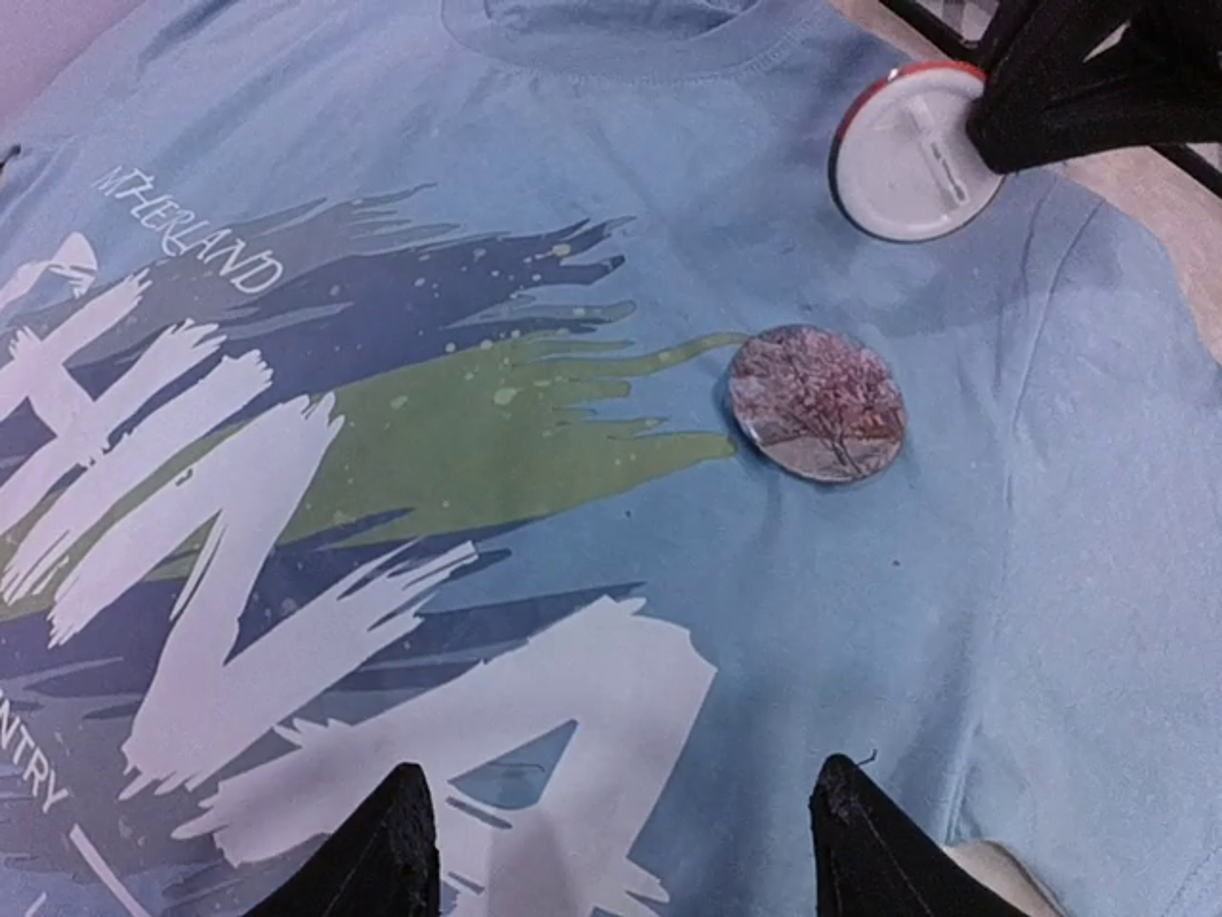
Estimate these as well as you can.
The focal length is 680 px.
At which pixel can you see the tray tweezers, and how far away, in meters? not in this picture
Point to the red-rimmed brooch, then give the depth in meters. 900,153, 0.116 meters
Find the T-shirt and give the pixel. 1070,574
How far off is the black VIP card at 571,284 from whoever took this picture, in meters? not in frame
